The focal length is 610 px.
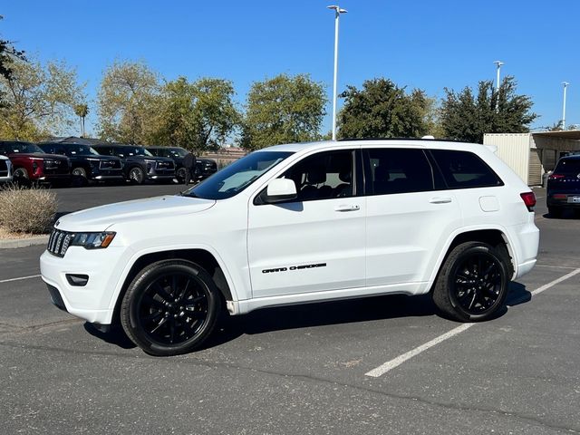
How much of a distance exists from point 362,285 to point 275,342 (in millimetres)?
930

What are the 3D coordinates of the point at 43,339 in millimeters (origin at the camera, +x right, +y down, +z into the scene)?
(-2262, 1117, 5555)

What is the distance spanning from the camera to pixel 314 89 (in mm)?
62875

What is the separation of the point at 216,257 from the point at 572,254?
7940 millimetres

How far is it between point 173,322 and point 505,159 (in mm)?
31408

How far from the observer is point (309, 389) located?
171 inches

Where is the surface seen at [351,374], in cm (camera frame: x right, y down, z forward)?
(47, 120, 462)

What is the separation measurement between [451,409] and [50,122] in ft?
145

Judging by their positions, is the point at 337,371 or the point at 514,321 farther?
the point at 514,321

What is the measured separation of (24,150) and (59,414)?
72.1 ft

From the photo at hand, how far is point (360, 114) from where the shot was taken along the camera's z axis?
40.5 metres

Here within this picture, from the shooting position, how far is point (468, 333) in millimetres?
5754

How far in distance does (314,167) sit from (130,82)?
49.3 m

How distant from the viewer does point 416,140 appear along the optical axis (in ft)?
20.2

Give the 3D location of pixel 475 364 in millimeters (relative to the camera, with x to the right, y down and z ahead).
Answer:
(1482, 1177, 4848)

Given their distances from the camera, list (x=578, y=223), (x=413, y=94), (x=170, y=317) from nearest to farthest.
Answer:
(x=170, y=317) < (x=578, y=223) < (x=413, y=94)

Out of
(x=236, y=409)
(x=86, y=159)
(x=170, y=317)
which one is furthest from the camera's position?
(x=86, y=159)

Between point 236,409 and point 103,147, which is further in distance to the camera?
point 103,147

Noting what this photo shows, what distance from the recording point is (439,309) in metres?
6.05

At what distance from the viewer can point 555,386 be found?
4395 millimetres

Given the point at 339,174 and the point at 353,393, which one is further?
the point at 339,174

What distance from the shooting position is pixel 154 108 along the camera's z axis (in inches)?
1946

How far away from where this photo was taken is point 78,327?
19.4ft
